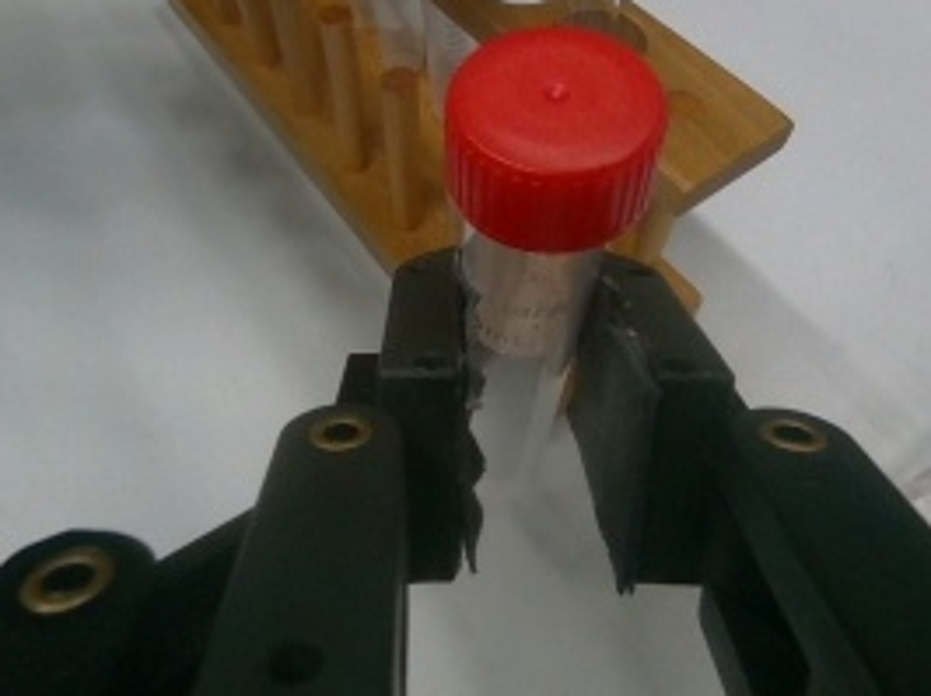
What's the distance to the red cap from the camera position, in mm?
68 mm

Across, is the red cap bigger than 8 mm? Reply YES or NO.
YES

